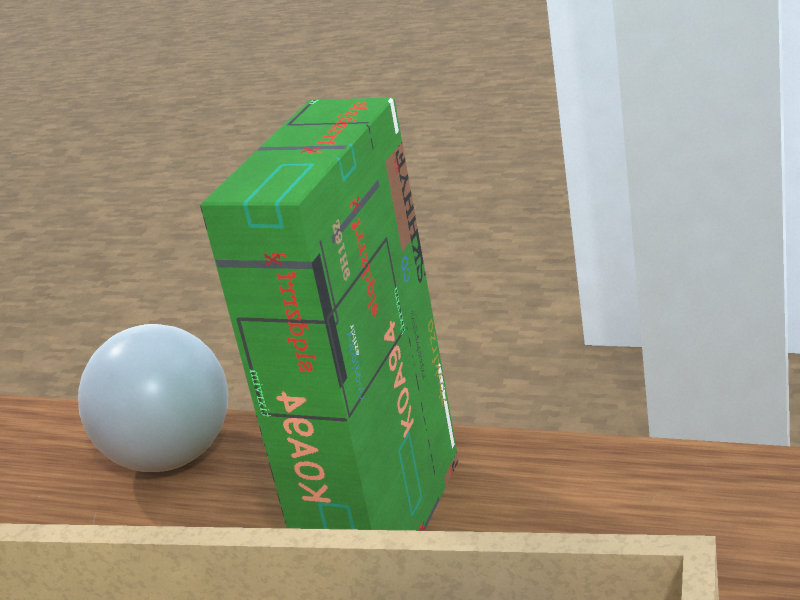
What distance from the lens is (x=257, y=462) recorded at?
56.4 centimetres

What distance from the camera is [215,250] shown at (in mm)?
408

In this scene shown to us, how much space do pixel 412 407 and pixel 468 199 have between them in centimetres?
236.6

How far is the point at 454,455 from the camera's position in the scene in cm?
53.3

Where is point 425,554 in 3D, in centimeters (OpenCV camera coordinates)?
(0.8, 7.7, 37.8)

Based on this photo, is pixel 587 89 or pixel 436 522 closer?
pixel 436 522

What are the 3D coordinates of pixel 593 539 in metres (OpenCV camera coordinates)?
(0.057, 0.071, 0.369)

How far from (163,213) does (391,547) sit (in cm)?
275.2

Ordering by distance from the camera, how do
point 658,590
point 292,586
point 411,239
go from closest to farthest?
point 658,590
point 292,586
point 411,239

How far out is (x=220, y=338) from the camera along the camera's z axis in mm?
2454

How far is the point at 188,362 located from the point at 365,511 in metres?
0.134

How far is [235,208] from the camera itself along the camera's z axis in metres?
0.397

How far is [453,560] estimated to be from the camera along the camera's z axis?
0.377m

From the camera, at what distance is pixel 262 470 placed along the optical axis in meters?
0.558

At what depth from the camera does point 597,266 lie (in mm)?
2113

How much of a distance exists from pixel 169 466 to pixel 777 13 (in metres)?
1.152

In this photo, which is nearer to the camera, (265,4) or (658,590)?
(658,590)
